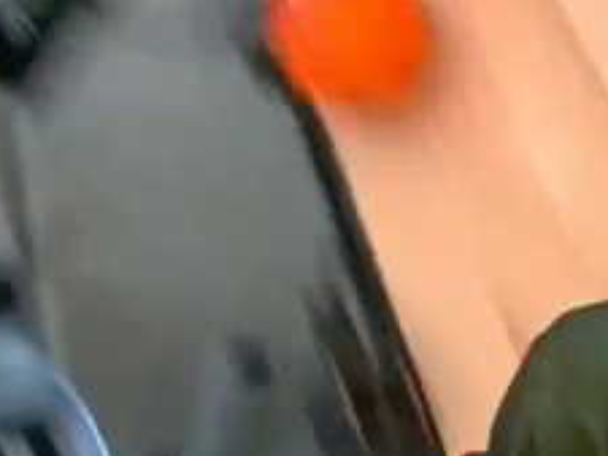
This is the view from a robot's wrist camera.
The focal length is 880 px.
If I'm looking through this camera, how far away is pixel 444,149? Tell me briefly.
That's 0.439m.
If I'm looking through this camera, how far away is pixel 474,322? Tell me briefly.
That's 0.404m.
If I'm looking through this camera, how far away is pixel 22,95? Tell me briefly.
That's 0.782m.
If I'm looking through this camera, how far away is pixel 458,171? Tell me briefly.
That's 0.430m.
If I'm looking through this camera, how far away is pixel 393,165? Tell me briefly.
That's 0.465m.
